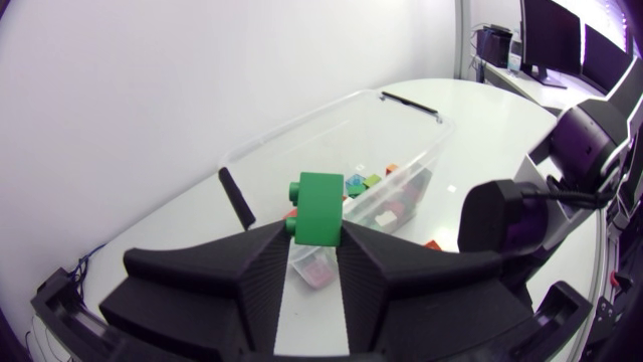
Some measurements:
Please compute the straight-line distance between the point at (231, 97) and the point at (324, 266). Use m.
=> 0.456 m.
The point at (231, 97) and the point at (288, 338): which one is nearer to the camera?
=> The point at (288, 338).
Report the depth value at the point at (165, 195). Use m.
=> 0.516 m.
